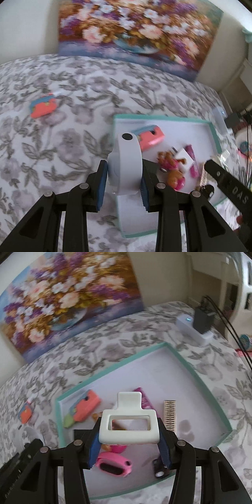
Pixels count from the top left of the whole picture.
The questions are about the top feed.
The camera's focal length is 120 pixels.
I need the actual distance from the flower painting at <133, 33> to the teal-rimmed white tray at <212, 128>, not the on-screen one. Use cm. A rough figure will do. About 40 centimetres
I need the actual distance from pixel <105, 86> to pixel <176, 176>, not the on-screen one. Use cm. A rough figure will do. About 28 centimetres
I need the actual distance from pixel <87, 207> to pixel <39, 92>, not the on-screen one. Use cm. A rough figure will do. About 34 centimetres
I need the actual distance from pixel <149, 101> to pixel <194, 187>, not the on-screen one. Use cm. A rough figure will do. About 25 centimetres
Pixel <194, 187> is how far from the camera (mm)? About 212 millimetres
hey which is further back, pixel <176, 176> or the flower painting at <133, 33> The flower painting at <133, 33>
